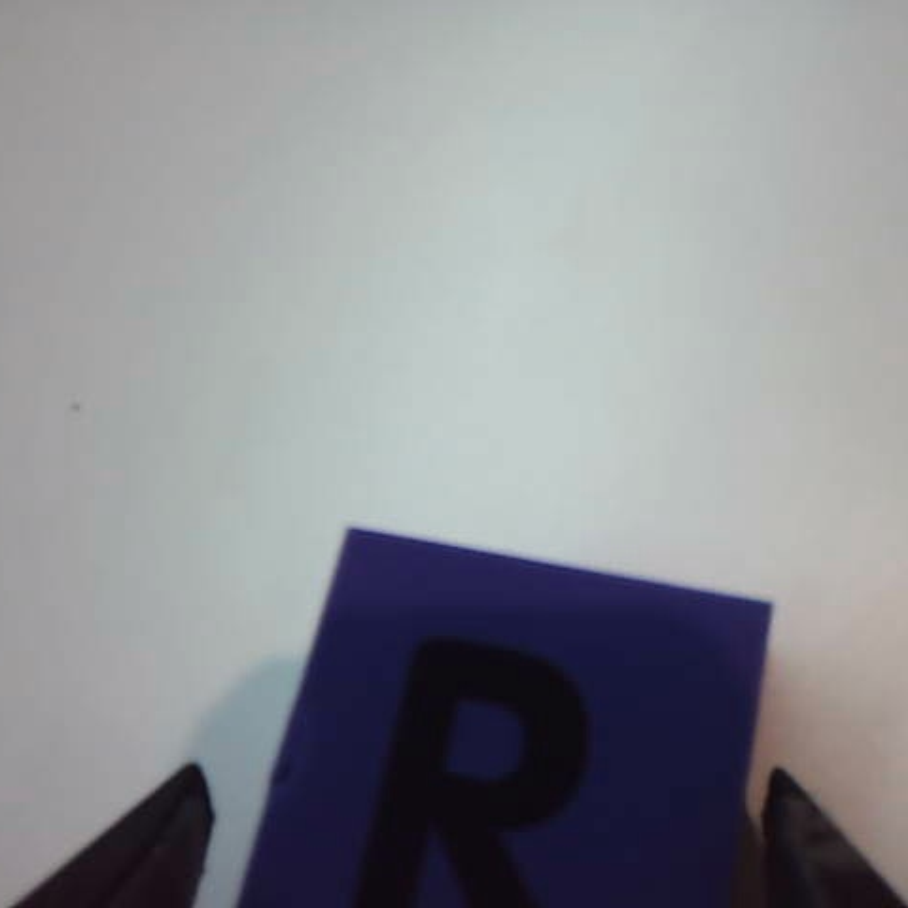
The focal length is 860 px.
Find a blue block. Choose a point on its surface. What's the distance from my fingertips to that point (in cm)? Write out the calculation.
Where the fingertips would meet: at (480, 800), depth ≈ 9.5 cm
Blue block: at (521, 733), depth ≈ 9.1 cm
Ahead = object depth − fingertip depth = 9.1 − 9.5 = -0.4 cm
Right of the fingertips ≈ 0.5 cm
Down from the fingertips ≈ -0.9 cm
Total distance = √(ahead² + right² + down²) = √((-0.4)² + 0.5² + (-0.9)²) = 1.1 cm
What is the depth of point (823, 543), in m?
0.140
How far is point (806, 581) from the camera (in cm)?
13.9
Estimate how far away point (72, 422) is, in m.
0.176
